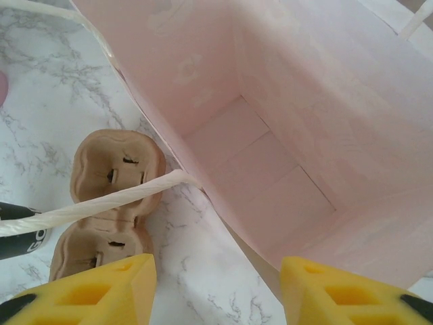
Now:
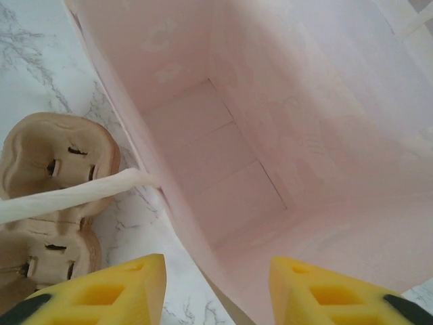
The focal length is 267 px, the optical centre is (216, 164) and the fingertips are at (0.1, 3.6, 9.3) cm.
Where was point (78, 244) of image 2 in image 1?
[134, 240]
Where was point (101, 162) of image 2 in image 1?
[149, 168]
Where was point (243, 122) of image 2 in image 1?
[279, 131]
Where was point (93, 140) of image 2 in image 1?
[142, 150]
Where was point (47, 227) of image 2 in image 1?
[108, 225]
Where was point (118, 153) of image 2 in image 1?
[163, 159]
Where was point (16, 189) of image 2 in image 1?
[84, 195]
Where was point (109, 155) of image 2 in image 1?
[156, 161]
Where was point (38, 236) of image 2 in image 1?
[102, 233]
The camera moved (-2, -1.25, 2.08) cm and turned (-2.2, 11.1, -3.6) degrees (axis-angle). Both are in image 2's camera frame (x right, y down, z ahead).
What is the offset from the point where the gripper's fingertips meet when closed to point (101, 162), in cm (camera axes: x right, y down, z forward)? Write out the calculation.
Same point in image 1: (149, 168)
Lens distortion: small
Corrected for the turn = (149, 168) rotated by (2.2, -11.1, 3.6) degrees = (91, 151)
Disparity in y = 151 − 162 = -11 px
Pixels from centre = 151 − 164 = -13 px
Depth = (focal length × move down − pixels from centre × move ahead) ÷ disparity = (267 × (-1.25) − (-13) × 2.08) ÷ (-11) = (-333.75 − (-27.04)) ÷ (-11) = -306.71 ÷ (-11) = 27.9 cm
Right of the camera = (x − centre x) × depth ÷ focal length = (101 − 216) × 27.9 ÷ 267 = -12.0 cm
Down from the camera = (y − centre y) × depth ÷ focal length = (162 − 164) × 27.9 ÷ 267 = -0.2 cm
From the fingertips = (right, down, depth) − fingertips = (-12.0, -0.2, 27.9) − (0.1, 3.6, 9.3) = (-12.1, -3.8, 18.6) cm
Between the fingers? no
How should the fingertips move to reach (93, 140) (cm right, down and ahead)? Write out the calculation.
Same point in image 1: (142, 150)
Lens distortion: small
Corrected for the turn = (142, 150) rotated by (2.2, -11.1, 3.6) degrees = (84, 131)
Disparity in x = 84 − 93 = -9 px, too small to triangulate
Depth ≈ 28.5 cm
Right of the camera ≈ -13.3 cm
Down from the camera ≈ -2.6 cm
From the fingertips = (right, down, depth) − fingertips = (-13.3, -2.6, 28.5) − (0.1, 3.6, 9.3) = (-13.4, -6.2, 19.2) cm
Between the fingers? no
